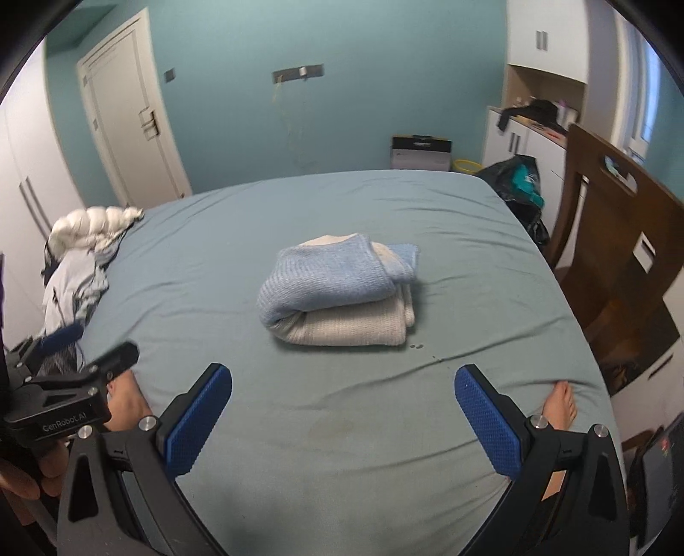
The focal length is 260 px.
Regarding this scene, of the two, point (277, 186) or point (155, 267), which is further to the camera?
point (277, 186)

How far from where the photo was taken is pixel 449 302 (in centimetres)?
55.0

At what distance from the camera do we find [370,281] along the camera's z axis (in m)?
0.407

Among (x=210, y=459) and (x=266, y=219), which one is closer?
(x=210, y=459)

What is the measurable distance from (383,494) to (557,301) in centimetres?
61.6

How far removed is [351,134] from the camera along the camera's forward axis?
5.348 ft

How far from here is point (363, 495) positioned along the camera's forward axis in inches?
12.08

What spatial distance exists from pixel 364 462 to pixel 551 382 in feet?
1.340

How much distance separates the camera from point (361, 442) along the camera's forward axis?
0.366 meters

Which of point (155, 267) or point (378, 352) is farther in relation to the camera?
point (155, 267)

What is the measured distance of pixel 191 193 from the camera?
192.4cm

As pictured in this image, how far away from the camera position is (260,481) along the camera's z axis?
325 mm

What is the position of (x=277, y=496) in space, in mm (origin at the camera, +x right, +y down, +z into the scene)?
(-102, 317, 308)

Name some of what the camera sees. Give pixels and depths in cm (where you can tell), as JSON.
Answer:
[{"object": "brown wooden chair", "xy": [620, 239]}, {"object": "grey-blue sheet", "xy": [342, 205], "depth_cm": 85.6}]

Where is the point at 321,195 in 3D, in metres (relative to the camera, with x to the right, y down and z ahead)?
(-0.077, -0.360, 0.918)

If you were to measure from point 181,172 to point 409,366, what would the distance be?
2288 mm

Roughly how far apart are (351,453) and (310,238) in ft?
1.876

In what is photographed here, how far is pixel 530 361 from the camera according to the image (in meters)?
0.426
